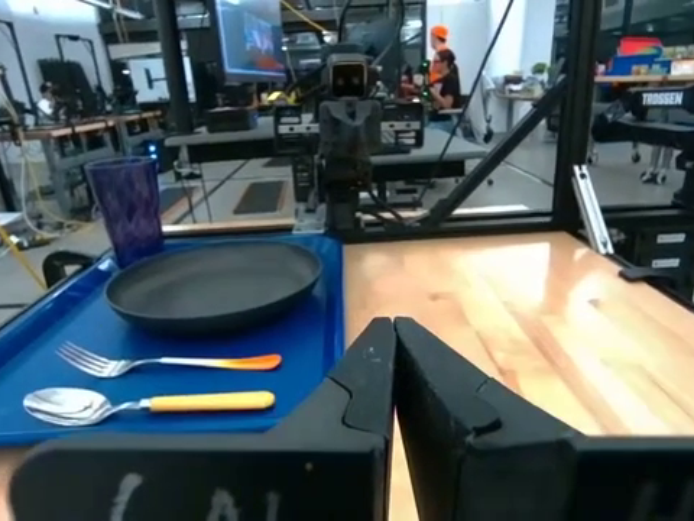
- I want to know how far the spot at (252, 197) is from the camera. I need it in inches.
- Depth: 176.4 in.
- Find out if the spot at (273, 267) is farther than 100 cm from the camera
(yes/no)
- no
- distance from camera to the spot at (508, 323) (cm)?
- About 48.0 cm from the camera.
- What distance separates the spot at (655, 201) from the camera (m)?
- Around 0.799 m.
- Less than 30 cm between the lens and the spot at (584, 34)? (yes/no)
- no
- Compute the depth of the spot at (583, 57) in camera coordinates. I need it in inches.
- Approximately 26.2 in.
